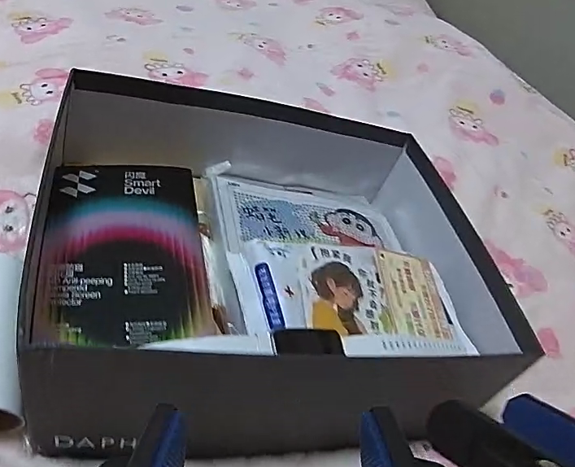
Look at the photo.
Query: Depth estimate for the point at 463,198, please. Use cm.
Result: approximately 53.9 cm
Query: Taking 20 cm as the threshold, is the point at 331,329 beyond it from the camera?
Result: yes
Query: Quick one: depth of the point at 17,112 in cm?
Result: approximately 41.3 cm
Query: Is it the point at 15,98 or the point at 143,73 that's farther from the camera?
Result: the point at 143,73
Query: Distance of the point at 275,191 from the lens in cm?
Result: approximately 41.1 cm
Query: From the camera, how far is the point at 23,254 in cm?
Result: approximately 31.4 cm
